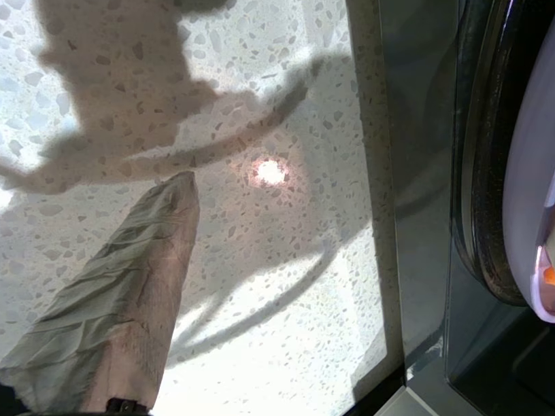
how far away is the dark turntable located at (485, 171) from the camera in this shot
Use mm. 122 millimeters
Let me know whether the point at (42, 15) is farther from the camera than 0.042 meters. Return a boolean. true
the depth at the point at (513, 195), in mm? 120 millimeters
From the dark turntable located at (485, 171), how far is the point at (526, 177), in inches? 0.5 inches
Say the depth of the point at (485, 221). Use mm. 134 millimeters
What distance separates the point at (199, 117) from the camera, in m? 0.133 meters
